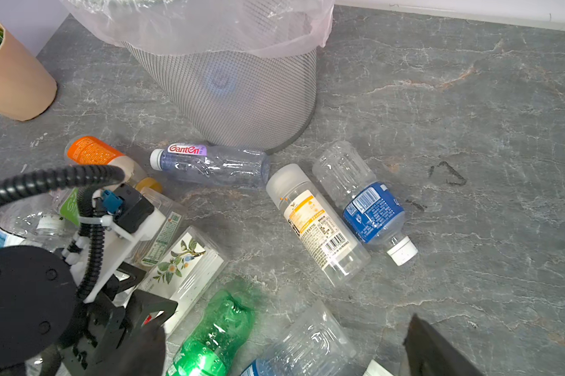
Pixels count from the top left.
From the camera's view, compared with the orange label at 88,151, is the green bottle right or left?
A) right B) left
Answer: A)
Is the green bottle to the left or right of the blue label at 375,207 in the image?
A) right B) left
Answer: B)
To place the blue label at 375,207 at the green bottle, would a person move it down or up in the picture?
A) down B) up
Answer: A)
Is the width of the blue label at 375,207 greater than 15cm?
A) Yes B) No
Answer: B)
